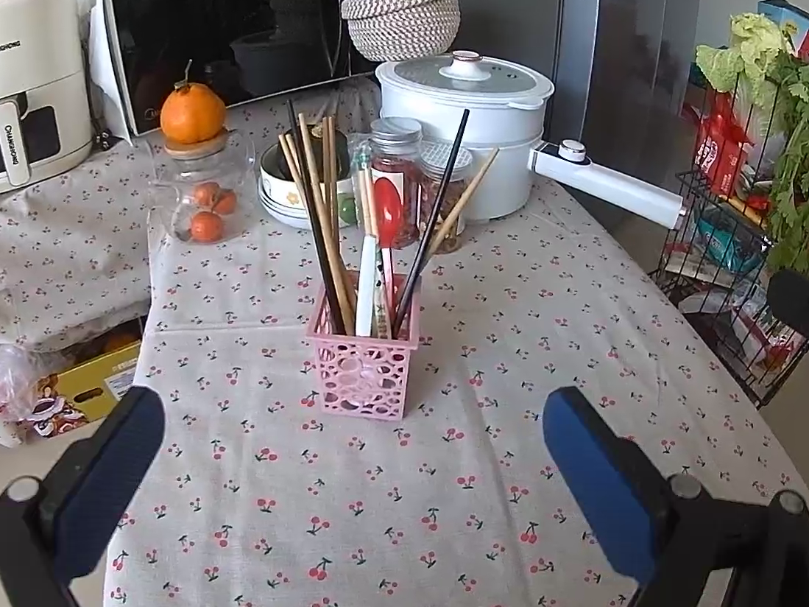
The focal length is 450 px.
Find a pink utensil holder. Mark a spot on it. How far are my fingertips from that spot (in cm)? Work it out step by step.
Where the fingertips would meet: pixel (351, 381), depth ≈ 13.1 cm
Pink utensil holder: pixel (361, 373), depth ≈ 32.3 cm
Ahead = object depth − fingertip depth = 32.3 − 13.1 = 19.2 cm
Right of the fingertips ≈ 0.7 cm
Down from the fingertips ≈ 4.5 cm
Distance = √(ahead² + right² + down²) = √(19.2² + 0.7² + 4.5²) = 19.7 cm
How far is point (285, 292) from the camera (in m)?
0.483
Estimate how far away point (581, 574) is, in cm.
23.0
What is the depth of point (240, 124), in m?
0.692
